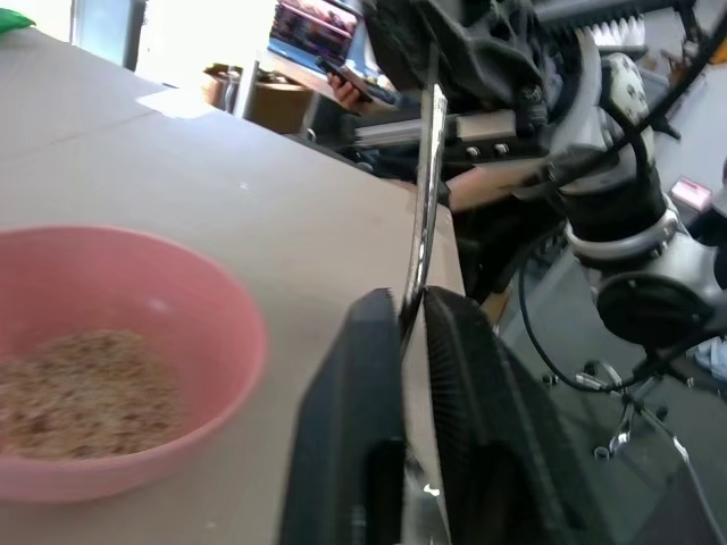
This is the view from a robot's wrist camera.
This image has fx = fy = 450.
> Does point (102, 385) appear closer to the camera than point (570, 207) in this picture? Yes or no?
Yes.
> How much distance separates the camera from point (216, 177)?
46.8 cm.
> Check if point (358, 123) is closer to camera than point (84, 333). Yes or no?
Yes.
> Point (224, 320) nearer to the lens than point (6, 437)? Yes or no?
No.
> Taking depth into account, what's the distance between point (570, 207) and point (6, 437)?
30.7 cm.
